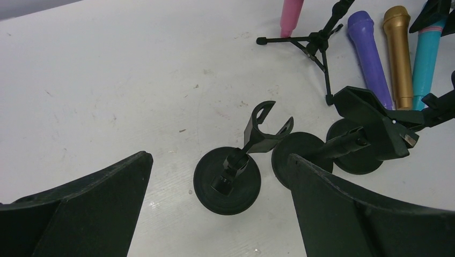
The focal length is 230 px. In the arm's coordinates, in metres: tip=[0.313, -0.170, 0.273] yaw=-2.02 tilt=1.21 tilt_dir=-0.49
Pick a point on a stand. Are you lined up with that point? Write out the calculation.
Stand: pixel (226, 179)
Going straight down, the gripper lands at: (212, 179)
Error right in the picture: about 0.015 m
Error up in the picture: about 0.001 m
Picture right, in the arm's axes = (cos(yaw), sin(yaw)) = (cos(-2.02), sin(-2.02)) = (-0.434, -0.901)
Picture up, in the arm's axes = (-sin(yaw), cos(yaw)) = (0.901, -0.434)
Move = error right * picture right + error up * picture up = 0.015 * (-0.434, -0.901) + 0.001 * (0.901, -0.434) = (-0.006, -0.014) m
Goal = tip + move = (0.313, -0.170) + (-0.006, -0.014) = (0.307, -0.184) m
Distance to move = sqrt((-0.006)^2 + (-0.014)^2) = 0.015 m
Lined up (within 0.02 m)? 0.015 < 0.02, so yes
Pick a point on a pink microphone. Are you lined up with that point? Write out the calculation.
Pink microphone: pixel (293, 19)
Going straight down, the gripper lands at: (212, 179)
Error right in the picture: about 0.139 m
Error up in the picture: about 0.294 m
Picture right, in the arm's axes = (cos(yaw), sin(yaw)) = (cos(-2.02), sin(-2.02)) = (-0.434, -0.901)
Picture up, in the arm's axes = (-sin(yaw), cos(yaw)) = (0.901, -0.434)
Move = error right * picture right + error up * picture up = 0.139 * (-0.434, -0.901) + 0.294 * (0.901, -0.434) = (0.205, -0.253) m
Goal = tip + move = (0.313, -0.170) + (0.205, -0.253) = (0.518, -0.423) m
Distance to move = sqrt(0.205^2 + (-0.253)^2) = 0.326 m
Lined up (within 0.02 m)? 0.326 >= 0.02, so no
